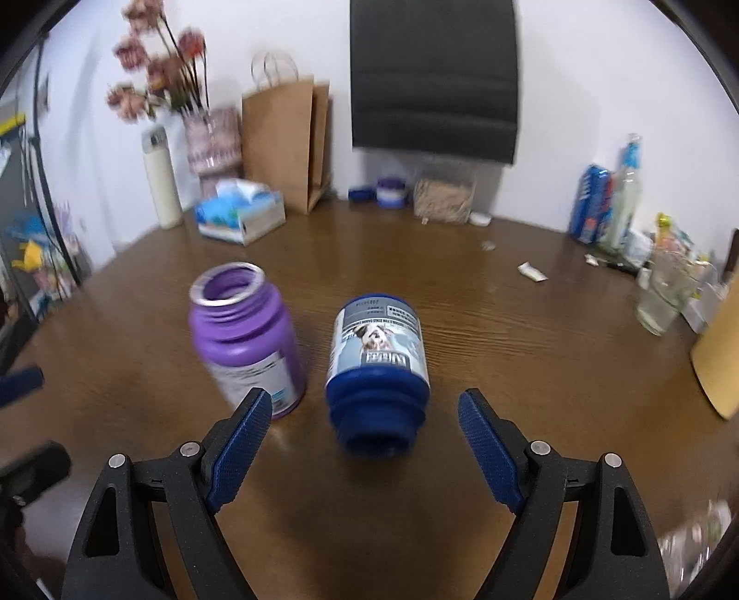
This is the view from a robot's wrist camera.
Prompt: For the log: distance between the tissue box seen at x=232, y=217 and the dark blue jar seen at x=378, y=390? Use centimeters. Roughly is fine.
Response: Roughly 36 cm

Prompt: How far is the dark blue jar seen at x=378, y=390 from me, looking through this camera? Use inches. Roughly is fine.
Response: Roughly 6 in

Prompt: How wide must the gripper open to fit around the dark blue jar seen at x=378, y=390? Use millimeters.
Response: Roughly 56 mm

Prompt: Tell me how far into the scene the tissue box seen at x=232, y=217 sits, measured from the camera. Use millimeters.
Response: Roughly 375 mm

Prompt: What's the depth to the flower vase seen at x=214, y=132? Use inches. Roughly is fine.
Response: Roughly 17 in

